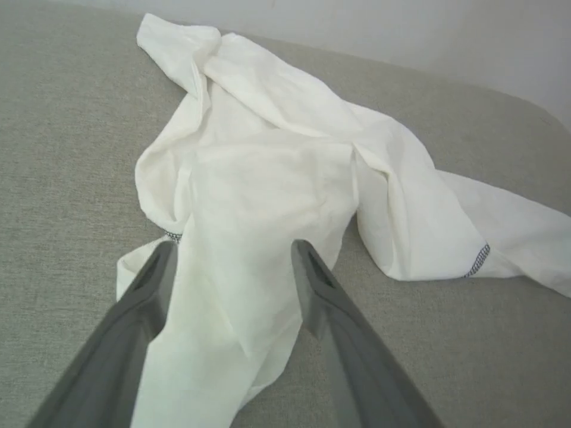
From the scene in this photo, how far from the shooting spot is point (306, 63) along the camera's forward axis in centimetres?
35.7

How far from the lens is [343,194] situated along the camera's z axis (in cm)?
16.9

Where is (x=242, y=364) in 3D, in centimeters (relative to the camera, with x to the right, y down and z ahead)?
(-2.3, 8.1, 15.7)

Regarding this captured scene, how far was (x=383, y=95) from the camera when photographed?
1.203 feet

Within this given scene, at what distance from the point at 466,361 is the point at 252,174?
0.700 feet

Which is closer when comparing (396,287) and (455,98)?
(396,287)

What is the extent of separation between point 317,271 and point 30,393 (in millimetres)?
170

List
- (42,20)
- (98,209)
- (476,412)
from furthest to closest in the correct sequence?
(42,20)
(476,412)
(98,209)

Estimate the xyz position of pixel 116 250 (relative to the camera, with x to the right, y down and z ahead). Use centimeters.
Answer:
(-10.7, 2.4, 17.3)

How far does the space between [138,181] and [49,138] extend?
0.083m

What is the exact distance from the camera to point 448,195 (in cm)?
26.7

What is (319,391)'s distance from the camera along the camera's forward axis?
0.190 m

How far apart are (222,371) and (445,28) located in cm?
65.9

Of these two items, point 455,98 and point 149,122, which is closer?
point 149,122

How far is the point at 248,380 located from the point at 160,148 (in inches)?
6.31

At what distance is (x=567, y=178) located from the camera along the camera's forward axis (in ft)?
1.415

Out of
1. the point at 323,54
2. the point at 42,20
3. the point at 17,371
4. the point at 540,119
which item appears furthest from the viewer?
the point at 540,119

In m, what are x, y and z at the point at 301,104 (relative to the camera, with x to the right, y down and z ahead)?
(0.015, -0.100, 0.268)

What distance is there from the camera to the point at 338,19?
1.647ft

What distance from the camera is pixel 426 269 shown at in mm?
239

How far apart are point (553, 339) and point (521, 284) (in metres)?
0.051

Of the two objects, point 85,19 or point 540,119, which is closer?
point 85,19

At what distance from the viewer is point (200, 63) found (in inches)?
9.92
